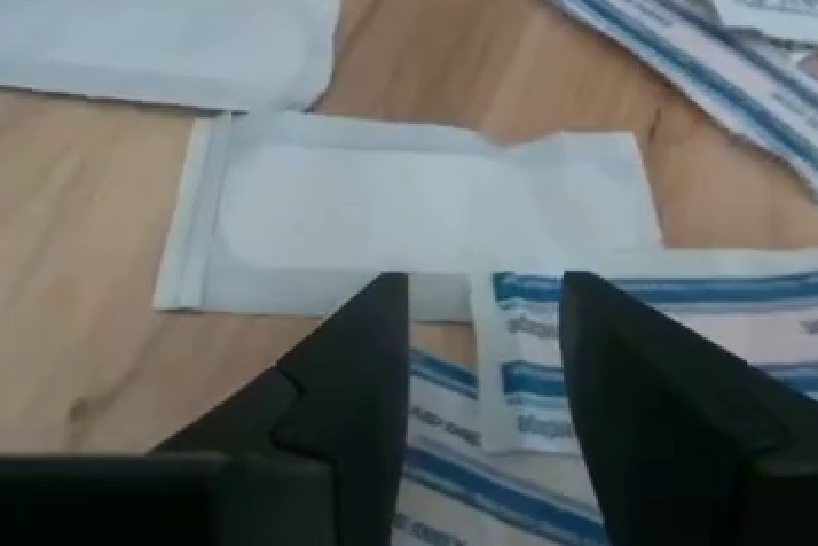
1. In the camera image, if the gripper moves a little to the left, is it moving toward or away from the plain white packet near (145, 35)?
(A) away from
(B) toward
(B)
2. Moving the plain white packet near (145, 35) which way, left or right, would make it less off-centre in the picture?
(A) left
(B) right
(B)
